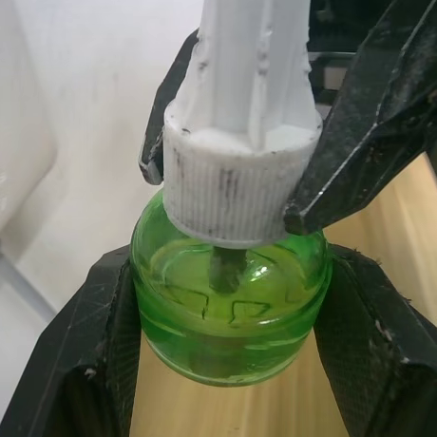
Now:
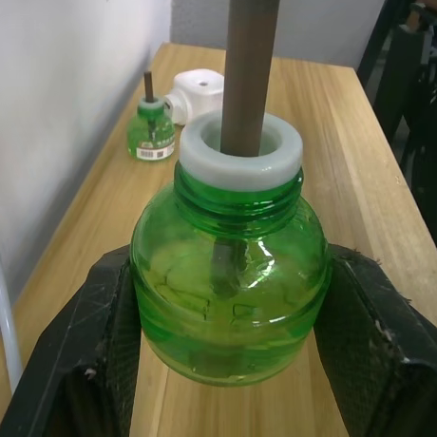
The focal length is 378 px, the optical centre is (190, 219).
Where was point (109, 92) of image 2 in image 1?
hidden
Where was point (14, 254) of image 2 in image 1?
hidden
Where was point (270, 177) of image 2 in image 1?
moved
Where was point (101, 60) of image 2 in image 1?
hidden
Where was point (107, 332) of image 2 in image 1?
on the gripper
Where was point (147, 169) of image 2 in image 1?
hidden
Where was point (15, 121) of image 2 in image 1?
[102, 242]
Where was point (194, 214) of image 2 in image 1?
moved
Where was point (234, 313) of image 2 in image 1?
moved
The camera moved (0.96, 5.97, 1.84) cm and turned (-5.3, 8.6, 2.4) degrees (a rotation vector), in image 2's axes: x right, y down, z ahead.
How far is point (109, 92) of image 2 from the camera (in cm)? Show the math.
In image 1: hidden, so can't triangulate
Depth ≈ 40.4 cm
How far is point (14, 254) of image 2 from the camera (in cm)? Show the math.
In image 1: hidden, so can't triangulate
Depth ≈ 26.5 cm
